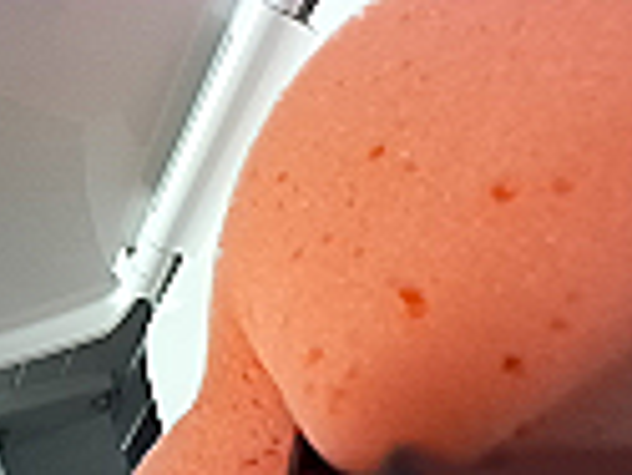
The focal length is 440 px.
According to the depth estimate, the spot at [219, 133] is 8.4 inches from the camera.
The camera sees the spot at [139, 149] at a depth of 8.7 inches.
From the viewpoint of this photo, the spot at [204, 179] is 8.8 inches away.
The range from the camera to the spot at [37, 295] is 9.9 inches.
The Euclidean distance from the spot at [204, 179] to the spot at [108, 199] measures 2.3 inches.
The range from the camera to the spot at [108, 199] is 9.2 inches.
